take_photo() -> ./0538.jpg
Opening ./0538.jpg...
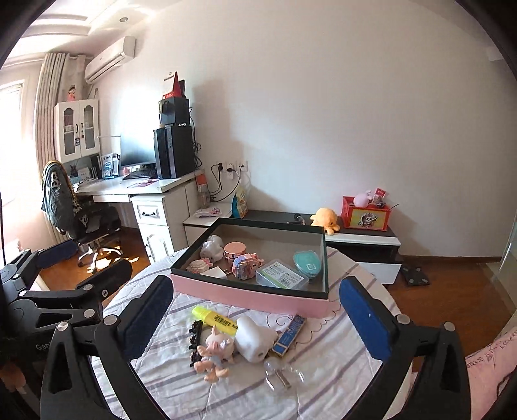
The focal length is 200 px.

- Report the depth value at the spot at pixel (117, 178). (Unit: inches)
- Around 63.9 inches
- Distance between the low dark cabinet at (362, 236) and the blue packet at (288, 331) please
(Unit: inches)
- Around 43.4 inches
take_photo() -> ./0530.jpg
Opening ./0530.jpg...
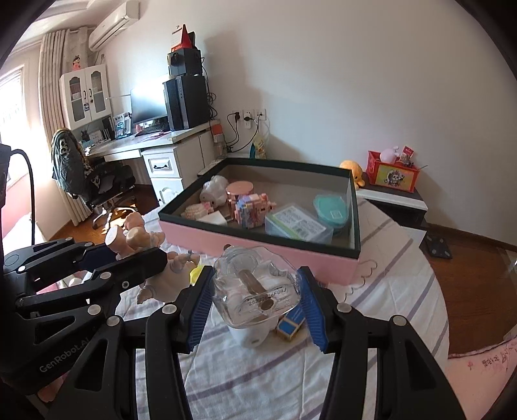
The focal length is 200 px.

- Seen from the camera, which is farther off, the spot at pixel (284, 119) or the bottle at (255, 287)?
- The spot at pixel (284, 119)
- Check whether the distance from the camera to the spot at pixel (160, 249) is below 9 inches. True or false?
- True
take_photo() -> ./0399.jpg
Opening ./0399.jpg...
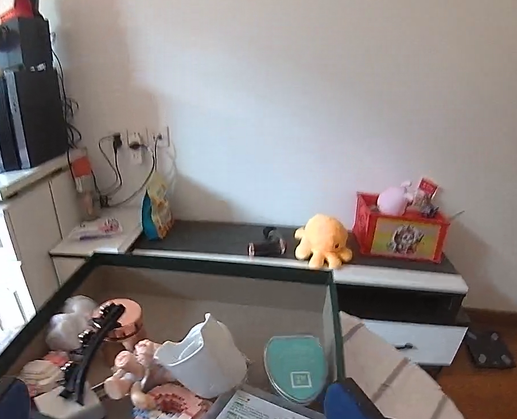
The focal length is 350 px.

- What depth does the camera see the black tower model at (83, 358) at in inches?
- Around 9.4 inches
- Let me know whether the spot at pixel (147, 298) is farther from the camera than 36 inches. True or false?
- False
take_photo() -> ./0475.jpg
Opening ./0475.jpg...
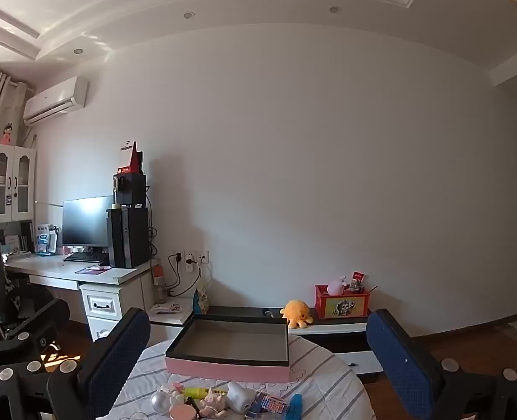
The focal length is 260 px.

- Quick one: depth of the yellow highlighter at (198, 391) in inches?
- Around 16.5 inches
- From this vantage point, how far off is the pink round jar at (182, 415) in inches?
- Around 12.1 inches
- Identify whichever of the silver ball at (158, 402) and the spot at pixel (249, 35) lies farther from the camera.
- The spot at pixel (249, 35)
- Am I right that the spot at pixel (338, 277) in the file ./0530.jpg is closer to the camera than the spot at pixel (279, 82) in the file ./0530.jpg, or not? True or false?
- True
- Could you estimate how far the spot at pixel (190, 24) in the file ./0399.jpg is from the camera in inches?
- Around 47.0 inches
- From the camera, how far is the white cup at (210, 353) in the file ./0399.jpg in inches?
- Around 8.9 inches
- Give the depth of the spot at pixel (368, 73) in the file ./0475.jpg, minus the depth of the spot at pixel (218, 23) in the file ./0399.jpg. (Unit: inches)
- 20.2 inches
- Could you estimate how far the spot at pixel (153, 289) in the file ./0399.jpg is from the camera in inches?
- Around 15.7 inches
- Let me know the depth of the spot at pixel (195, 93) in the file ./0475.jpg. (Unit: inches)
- Around 69.6 inches
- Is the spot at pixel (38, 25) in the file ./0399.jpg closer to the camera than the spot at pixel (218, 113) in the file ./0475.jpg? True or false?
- True
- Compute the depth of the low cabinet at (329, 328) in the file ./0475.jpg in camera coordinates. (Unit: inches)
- Around 53.3 inches
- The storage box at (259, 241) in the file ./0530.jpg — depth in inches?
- Around 9.0 inches
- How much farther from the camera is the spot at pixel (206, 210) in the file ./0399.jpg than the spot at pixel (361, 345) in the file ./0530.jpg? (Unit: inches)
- 54.6 inches
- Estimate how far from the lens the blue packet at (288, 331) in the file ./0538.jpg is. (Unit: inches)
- Around 10.3 inches
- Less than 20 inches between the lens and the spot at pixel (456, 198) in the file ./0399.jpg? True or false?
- False
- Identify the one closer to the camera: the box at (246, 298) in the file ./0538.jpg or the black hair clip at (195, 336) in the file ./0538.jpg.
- The black hair clip
